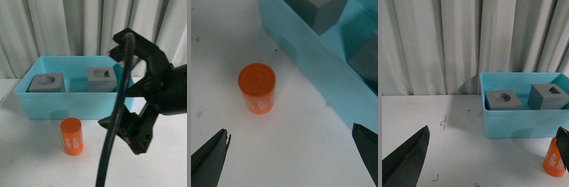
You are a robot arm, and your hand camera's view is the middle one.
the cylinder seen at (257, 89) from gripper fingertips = 0.09 m
